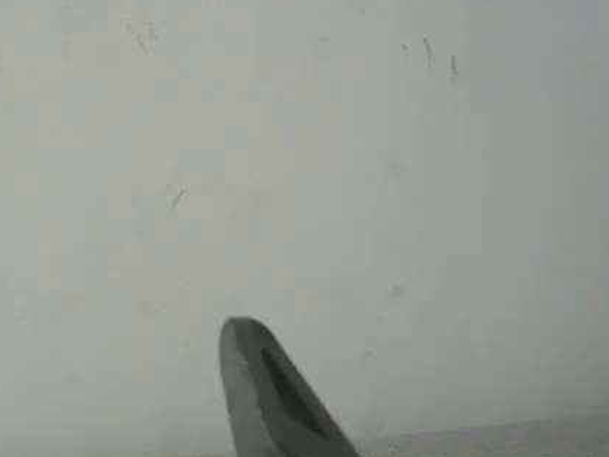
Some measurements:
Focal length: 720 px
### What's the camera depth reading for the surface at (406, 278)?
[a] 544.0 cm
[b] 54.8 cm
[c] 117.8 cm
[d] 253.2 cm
b

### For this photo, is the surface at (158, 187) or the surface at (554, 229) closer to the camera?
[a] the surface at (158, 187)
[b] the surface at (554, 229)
a

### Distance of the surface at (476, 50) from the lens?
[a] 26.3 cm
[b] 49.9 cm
b

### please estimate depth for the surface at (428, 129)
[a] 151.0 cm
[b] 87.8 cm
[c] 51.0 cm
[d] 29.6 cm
c

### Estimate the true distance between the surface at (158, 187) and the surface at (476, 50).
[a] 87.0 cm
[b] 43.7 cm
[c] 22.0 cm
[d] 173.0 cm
c

